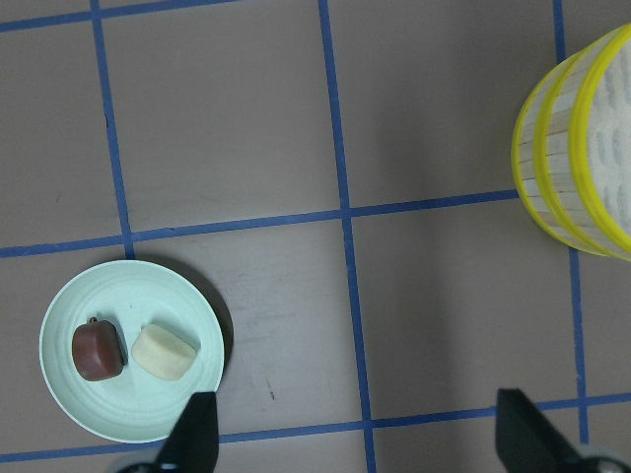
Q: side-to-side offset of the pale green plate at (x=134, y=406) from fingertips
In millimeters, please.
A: left: 220 millimeters
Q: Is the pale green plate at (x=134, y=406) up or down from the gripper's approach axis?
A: down
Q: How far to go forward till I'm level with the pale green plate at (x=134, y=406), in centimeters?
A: ~33.9 centimeters
